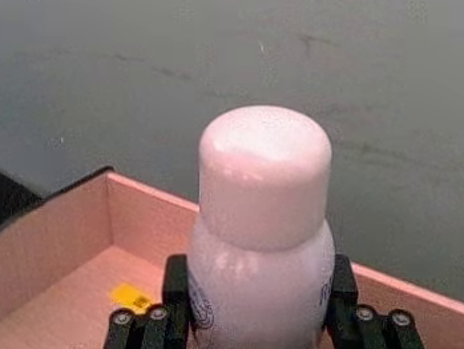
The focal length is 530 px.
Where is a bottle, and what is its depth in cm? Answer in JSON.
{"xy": [261, 247], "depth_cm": 12.6}
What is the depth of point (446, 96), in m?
0.270
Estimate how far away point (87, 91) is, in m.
0.466
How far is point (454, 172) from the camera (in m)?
0.280
